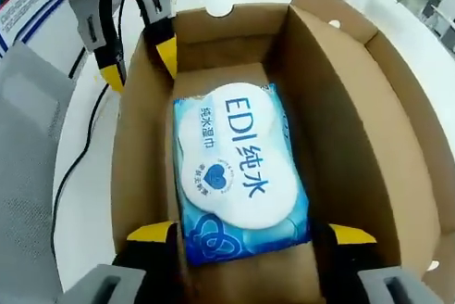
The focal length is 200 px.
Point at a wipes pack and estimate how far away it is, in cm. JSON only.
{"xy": [243, 200], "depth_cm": 11.4}
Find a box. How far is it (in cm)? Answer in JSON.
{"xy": [373, 158], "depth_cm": 10.0}
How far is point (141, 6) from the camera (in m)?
0.124
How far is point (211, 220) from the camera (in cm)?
11.4
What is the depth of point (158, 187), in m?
0.153
